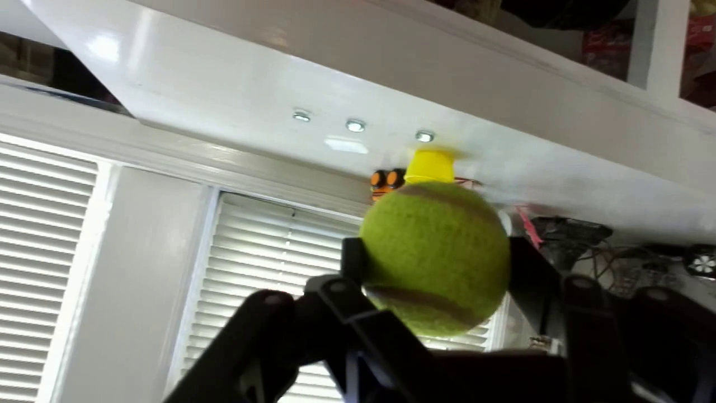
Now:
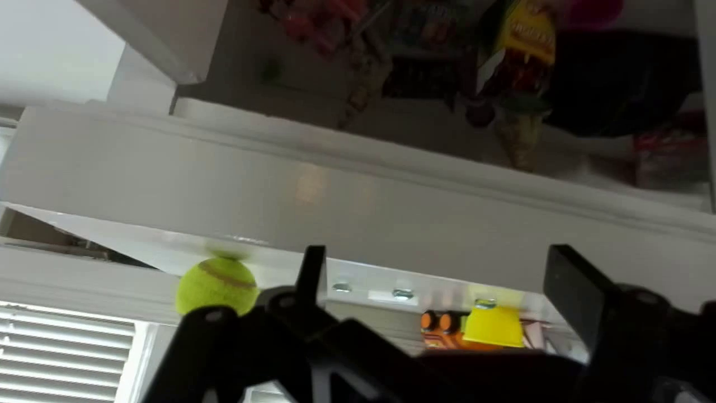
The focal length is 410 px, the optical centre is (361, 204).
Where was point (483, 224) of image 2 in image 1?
[431, 50]
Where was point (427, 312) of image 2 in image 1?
[376, 172]
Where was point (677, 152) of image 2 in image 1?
[618, 57]
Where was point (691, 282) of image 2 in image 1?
[590, 126]
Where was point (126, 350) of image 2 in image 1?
[90, 187]
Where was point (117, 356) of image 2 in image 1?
[80, 191]
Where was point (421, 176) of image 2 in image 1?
[383, 0]
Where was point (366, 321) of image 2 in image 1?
[320, 183]
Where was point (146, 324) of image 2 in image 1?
[110, 165]
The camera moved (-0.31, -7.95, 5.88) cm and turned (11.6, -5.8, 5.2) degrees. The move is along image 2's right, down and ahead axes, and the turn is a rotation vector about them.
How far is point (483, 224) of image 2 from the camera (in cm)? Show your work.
In image 1: (431, 50)
Lens distortion: small
Corrected for the turn = (431, 50) rotated by (-11.6, 5.8, -5.2) degrees = (459, 130)
Disparity in y = 130 − 224 = -94 px
Pixels from centre = 130 − 204 = -74 px
Depth = (focal length × move down − pixels from centre × move ahead) ÷ disparity = (410 × (-7.95) − (-74) × 5.88) ÷ (-94) = (-3259.5 − (-435.12)) ÷ (-94) = -2824.38 ÷ (-94) = 30.0 cm
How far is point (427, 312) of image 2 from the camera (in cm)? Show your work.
In image 1: (376, 172)
Lens distortion: small
Corrected for the turn = (376, 172) rotated by (-11.6, 5.8, -5.2) degrees = (419, 252)
Disparity in y = 252 − 312 = -60 px
Pixels from centre = 252 − 204 = 48 px
Depth = (focal length × move down − pixels from centre × move ahead) ÷ disparity = (410 × (-7.95) − 48 × 5.88) ÷ (-60) = (-3259.5 − 282.24) ÷ (-60) = -3541.74 ÷ (-60) = 59.0 cm
